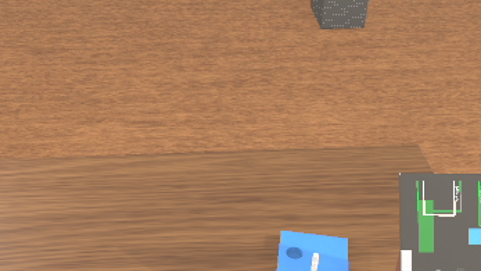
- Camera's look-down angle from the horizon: 35°
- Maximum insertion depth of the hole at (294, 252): 9 mm
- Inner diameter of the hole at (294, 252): 17 mm
